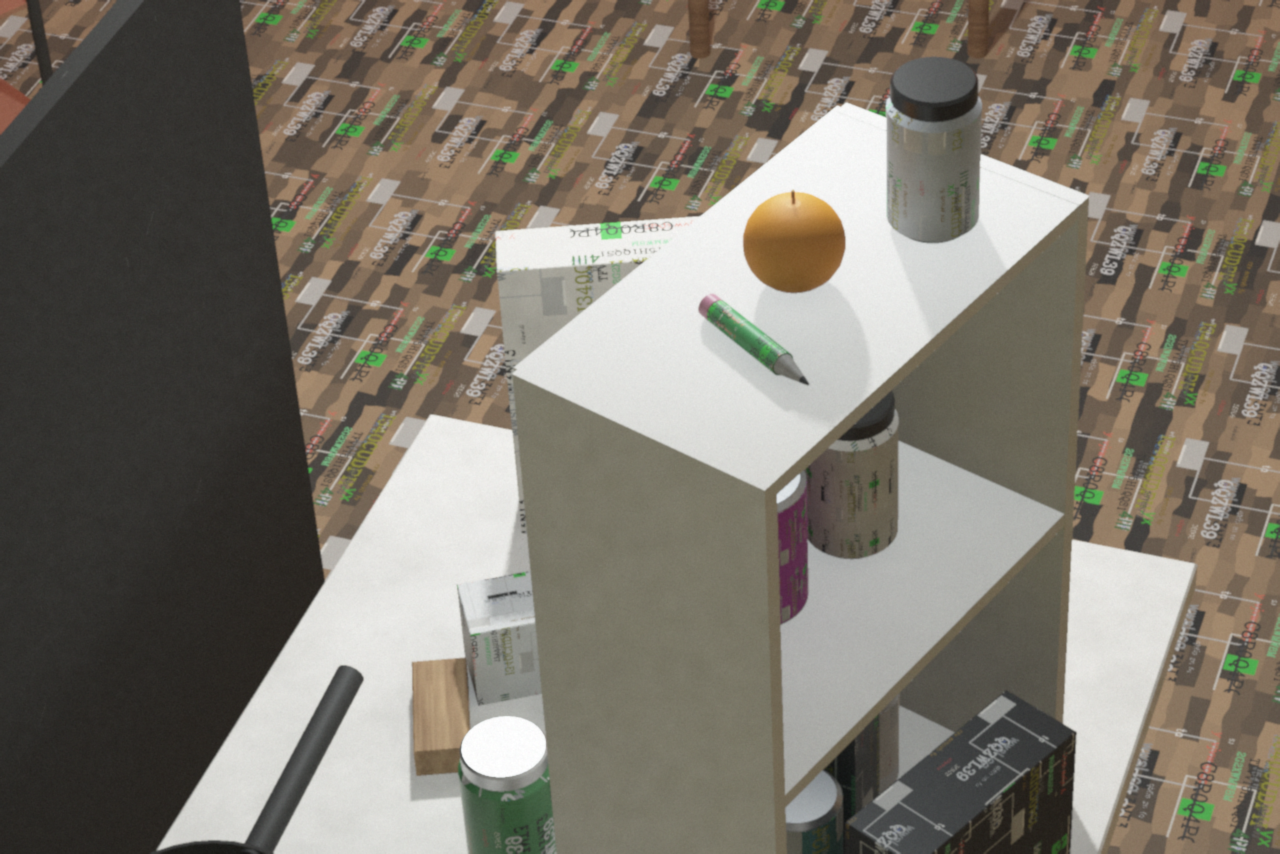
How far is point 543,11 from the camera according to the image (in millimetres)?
4600

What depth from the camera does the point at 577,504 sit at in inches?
80.97

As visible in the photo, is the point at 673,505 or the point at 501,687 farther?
the point at 501,687

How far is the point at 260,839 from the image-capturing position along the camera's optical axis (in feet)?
7.717

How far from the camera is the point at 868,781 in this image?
2.379 meters

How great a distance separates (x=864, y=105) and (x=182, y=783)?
1.846 metres

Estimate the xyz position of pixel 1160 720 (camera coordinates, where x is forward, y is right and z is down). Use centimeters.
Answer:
(346.6, 55.2, 31.1)

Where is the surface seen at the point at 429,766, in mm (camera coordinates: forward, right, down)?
(2520, -162, 262)

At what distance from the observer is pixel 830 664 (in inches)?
86.55

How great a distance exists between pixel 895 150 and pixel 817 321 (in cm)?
12.2

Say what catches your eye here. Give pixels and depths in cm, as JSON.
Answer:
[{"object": "block", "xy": [439, 714], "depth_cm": 254.0}]

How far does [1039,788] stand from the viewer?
2245 mm

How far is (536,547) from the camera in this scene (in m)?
2.111

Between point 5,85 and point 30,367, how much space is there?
2.155m

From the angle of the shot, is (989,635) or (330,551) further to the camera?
(330,551)

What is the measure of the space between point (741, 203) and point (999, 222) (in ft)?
0.558

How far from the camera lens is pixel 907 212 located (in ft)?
6.868

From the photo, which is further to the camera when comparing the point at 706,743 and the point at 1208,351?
the point at 1208,351
